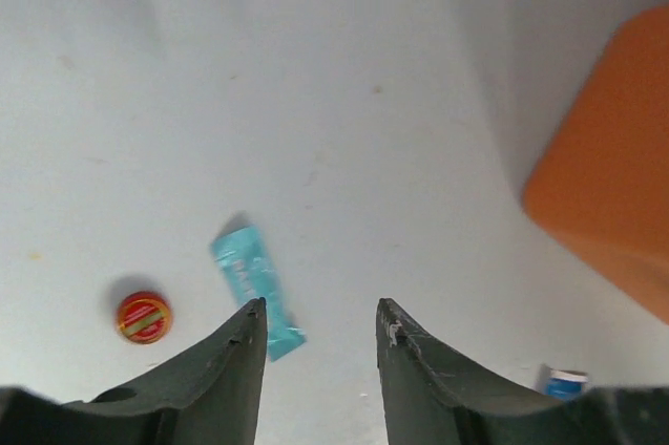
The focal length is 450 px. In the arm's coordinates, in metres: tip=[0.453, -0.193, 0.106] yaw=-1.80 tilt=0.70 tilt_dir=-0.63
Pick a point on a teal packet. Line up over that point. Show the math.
Teal packet: at (238, 249)
Going straight down, the gripper lands at: (264, 249)
Offset right in the image ≈ -0.013 m
Offset up in the image ≈ 0.001 m
Image right, in the arm's axes = (cos(yaw), sin(yaw)) = (cos(-1.80), sin(-1.80)) = (-0.227, -0.974)
Image up, in the arm's axes = (-sin(yaw), cos(yaw)) = (0.974, -0.227)
Move = offset right × image right + offset up × image up = -0.013 × (-0.227, -0.974) + 0.001 × (0.974, -0.227) = (0.004, 0.012) m
Goal = tip + move = (0.453, -0.193) + (0.004, 0.012) = (0.457, -0.181) m
Distance to move = √(0.004² + 0.012²) = 0.013 m
Lined up to begin with (within 0.02 m)? 0.013 < 0.02, so yes
